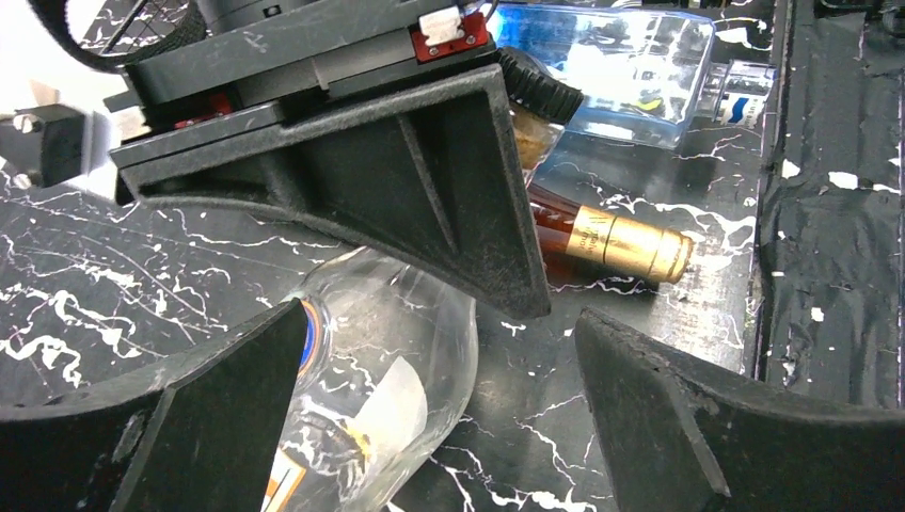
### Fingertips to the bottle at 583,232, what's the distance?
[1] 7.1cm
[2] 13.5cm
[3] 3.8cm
2

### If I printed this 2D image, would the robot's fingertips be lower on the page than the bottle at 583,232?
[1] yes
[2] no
1

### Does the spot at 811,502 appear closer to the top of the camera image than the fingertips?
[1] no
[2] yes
1

